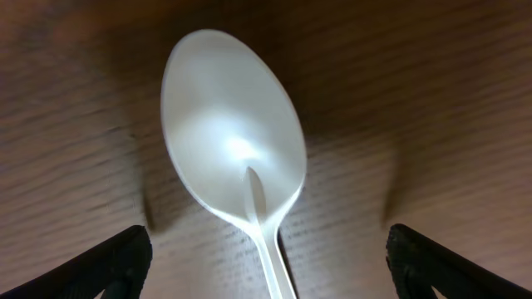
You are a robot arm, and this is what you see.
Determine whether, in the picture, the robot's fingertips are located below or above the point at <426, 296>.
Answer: above
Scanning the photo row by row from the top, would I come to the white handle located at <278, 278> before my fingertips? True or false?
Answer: false
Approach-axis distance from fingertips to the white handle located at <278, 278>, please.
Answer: 0.7 cm
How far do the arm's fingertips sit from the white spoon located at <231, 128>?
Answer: 4.4 cm
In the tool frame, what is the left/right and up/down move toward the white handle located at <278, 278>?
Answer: right: 0.6 cm, down: 2.5 cm
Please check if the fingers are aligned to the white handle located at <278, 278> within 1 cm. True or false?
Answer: false
